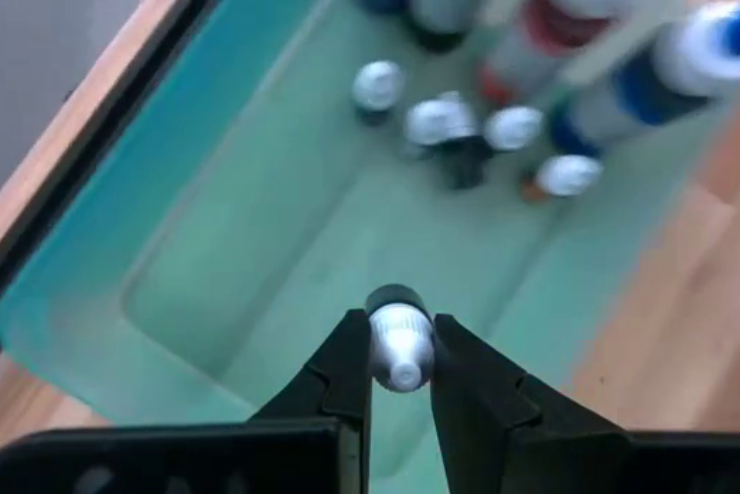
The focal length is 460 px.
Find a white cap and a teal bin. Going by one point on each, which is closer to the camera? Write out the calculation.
White cap: pixel (568, 174), depth ~ 20.4 cm
Teal bin: pixel (256, 210), depth ~ 23.2 cm
Comparison: 20.4 < 23.2
Answer: white cap
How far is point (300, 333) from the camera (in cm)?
23.1
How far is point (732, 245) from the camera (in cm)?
25.0
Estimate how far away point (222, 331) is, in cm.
22.8
